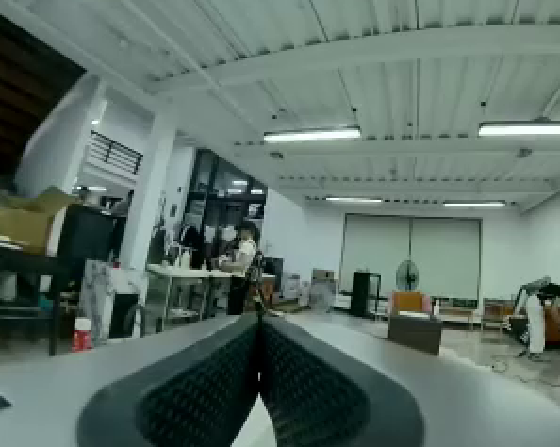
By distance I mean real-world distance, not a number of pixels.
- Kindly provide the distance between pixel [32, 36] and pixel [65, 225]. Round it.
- The straight-line distance between pixel [32, 36] and pixel [65, 225] is 196 centimetres.
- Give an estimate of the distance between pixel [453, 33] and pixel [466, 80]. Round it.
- A string stretched from pixel [453, 33] to pixel [466, 80] would measure 74 centimetres.
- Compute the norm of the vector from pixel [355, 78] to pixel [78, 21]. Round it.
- Between pixel [355, 78] and pixel [78, 21], the distance is 276 centimetres.
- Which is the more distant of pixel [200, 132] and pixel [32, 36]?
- Looking at pixel [200, 132] and pixel [32, 36], the one further back is pixel [200, 132].
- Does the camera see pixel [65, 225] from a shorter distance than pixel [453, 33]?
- no
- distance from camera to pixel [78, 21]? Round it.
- The estimated depth of pixel [78, 21] from the camera is 187 centimetres.
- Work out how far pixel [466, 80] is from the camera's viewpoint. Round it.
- In this image, the depth of pixel [466, 80] is roughly 221 centimetres.
